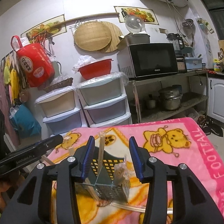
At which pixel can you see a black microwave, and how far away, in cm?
(154, 59), 69.5 cm

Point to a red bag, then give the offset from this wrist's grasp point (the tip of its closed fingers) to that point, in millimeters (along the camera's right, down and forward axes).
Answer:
(34, 63), offset (-637, -436, 501)

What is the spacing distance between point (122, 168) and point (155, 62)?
79.4 centimetres

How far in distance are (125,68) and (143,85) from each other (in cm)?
36.8

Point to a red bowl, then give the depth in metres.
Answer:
(95,68), 0.710 metres

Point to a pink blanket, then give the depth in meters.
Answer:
(199,146), 0.291 meters

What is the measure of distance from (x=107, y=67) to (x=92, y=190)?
75.8 centimetres

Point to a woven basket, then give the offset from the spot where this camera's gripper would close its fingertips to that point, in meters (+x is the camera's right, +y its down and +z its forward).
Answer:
(59, 85), offset (-0.397, -0.239, 0.585)

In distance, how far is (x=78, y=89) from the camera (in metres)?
0.740

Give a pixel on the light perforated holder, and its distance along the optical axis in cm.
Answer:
(106, 179), 24.4 cm

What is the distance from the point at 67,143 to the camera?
57.8 centimetres

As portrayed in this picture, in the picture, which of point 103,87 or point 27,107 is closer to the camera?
point 103,87

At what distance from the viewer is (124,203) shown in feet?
0.676

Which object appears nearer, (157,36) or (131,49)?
(131,49)

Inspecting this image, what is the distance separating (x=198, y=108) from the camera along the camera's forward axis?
115.0 cm

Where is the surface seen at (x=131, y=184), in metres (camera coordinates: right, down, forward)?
(0.060, 0.221, 0.263)

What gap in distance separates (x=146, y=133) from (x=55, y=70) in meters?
0.957

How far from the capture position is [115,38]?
0.919 meters

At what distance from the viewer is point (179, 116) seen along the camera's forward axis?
101.9 cm

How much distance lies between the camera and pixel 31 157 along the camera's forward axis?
10.8 centimetres

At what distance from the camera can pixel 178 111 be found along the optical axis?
90.6cm

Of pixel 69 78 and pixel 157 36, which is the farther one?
pixel 157 36

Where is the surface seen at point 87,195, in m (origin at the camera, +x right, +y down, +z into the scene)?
(-0.076, 0.262, 0.248)
